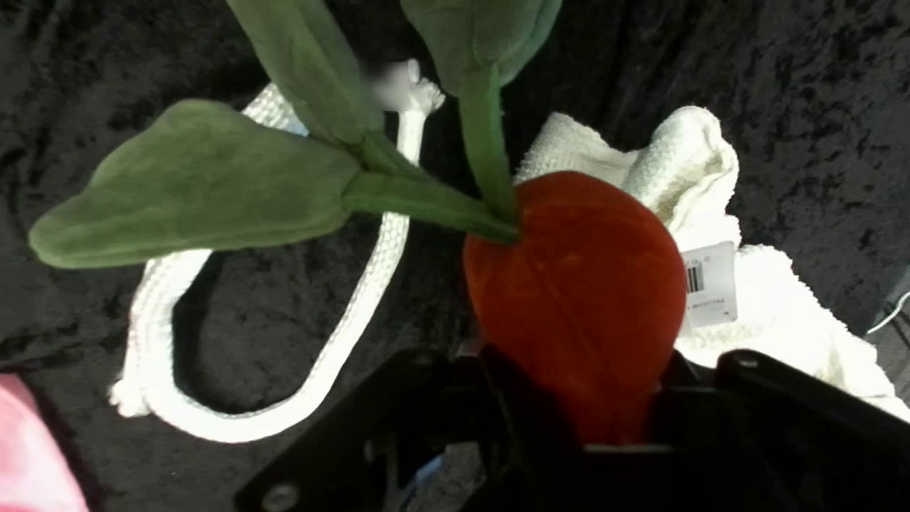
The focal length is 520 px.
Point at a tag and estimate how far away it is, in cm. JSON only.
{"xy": [710, 281], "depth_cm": 26.4}
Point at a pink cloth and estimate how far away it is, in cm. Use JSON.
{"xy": [31, 451], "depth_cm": 24.8}
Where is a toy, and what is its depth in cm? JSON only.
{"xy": [582, 284], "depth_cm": 12.1}
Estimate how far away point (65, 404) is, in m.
0.257
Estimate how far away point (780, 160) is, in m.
0.294
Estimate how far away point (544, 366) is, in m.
0.115
